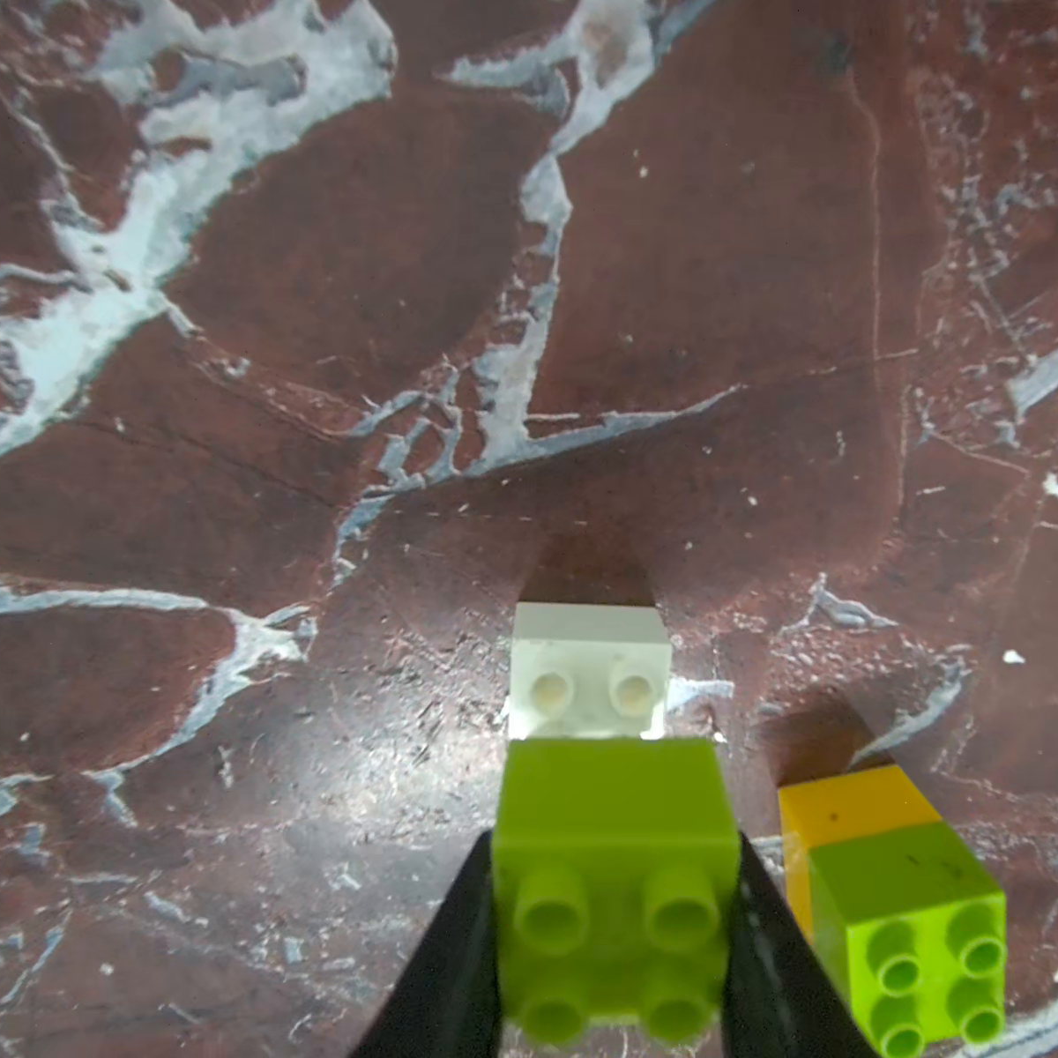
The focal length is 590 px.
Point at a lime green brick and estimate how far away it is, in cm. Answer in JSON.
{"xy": [618, 831], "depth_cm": 7.5}
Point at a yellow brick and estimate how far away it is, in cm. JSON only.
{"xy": [836, 809], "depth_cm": 14.1}
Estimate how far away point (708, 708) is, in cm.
14.4
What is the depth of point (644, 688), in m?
0.119
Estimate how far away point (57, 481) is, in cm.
12.0
